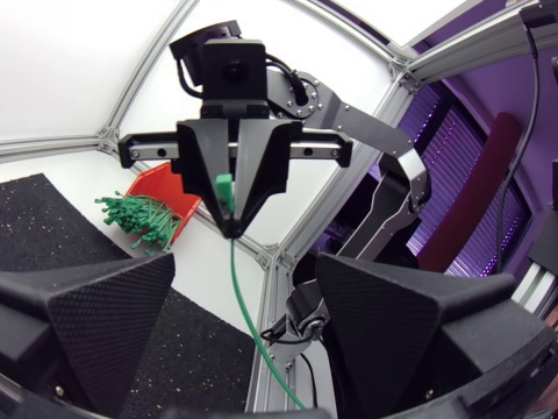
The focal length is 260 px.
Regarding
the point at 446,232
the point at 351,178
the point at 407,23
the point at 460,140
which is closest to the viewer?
the point at 407,23

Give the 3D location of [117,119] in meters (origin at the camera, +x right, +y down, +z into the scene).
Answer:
(-0.530, -0.297, 0.720)

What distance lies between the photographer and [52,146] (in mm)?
481

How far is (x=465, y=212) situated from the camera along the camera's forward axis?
1974 millimetres

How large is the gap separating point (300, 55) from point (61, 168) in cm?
74.8

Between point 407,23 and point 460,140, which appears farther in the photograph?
point 460,140

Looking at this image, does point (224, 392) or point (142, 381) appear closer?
point (142, 381)

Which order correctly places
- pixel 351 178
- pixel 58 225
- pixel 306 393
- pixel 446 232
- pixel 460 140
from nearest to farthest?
pixel 58 225 → pixel 306 393 → pixel 351 178 → pixel 446 232 → pixel 460 140

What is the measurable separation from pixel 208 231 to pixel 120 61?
1.952 feet

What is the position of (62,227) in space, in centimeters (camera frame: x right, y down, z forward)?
(-38.5, 4.1, 35.6)

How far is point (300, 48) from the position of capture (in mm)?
687

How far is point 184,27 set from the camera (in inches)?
26.08

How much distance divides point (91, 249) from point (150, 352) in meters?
0.214

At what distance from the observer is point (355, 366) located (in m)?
0.065

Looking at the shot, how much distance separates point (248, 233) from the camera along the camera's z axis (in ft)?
2.761

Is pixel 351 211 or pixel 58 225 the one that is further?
pixel 351 211

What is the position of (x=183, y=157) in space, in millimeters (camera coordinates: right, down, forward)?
(-59, -32, 153)

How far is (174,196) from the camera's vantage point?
677 millimetres

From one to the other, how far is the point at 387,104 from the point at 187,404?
33.37 inches

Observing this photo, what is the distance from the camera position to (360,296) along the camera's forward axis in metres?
0.068

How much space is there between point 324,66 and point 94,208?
734mm

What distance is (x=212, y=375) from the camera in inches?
13.51

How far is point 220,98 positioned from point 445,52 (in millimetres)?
583
